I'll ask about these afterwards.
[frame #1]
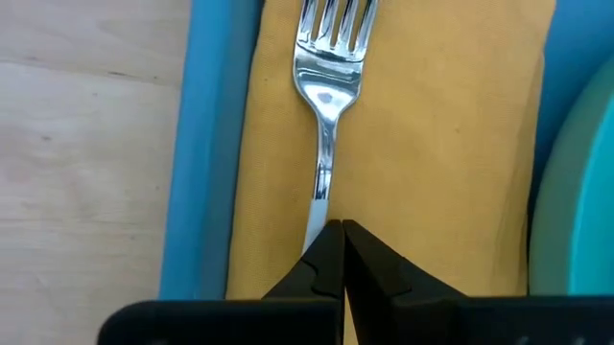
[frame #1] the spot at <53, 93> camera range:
9 cm
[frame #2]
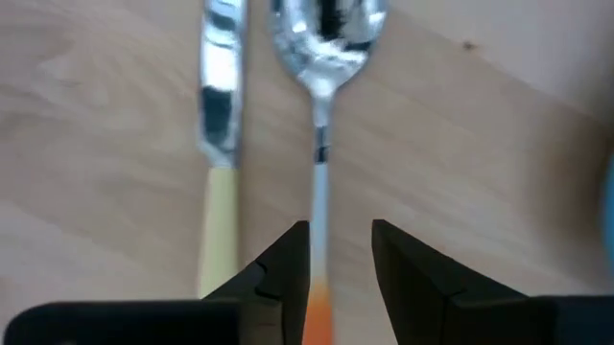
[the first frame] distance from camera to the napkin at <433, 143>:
12 cm
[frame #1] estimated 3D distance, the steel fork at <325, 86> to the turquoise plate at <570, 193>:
9 cm
